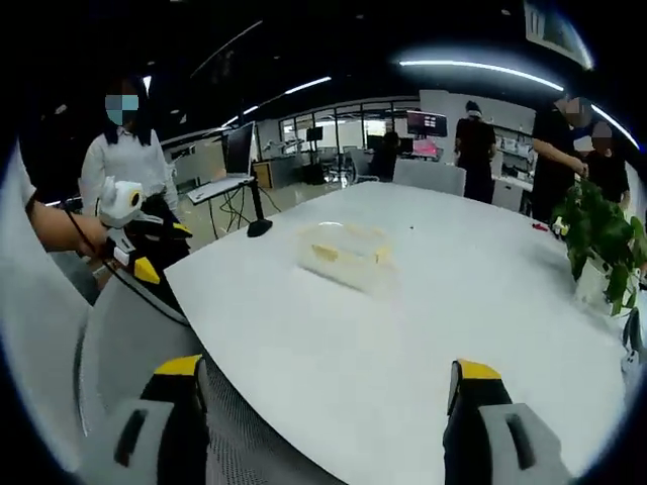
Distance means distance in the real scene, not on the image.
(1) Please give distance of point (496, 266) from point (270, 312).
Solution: 50.5 centimetres
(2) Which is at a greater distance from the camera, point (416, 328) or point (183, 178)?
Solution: Point (183, 178)
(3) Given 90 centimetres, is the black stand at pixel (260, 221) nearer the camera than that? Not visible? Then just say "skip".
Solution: Yes
